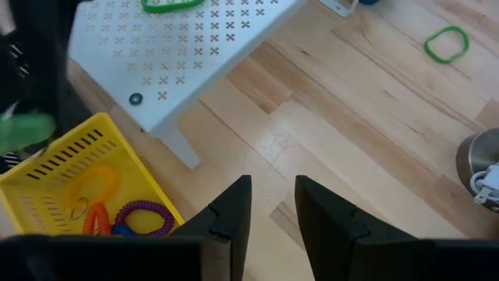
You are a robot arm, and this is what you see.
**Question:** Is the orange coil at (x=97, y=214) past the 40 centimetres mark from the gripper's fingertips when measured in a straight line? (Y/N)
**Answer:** N.

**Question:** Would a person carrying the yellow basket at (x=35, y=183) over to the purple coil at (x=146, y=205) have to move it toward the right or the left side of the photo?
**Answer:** Right.

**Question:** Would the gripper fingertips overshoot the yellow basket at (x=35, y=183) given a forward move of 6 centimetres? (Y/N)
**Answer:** N.

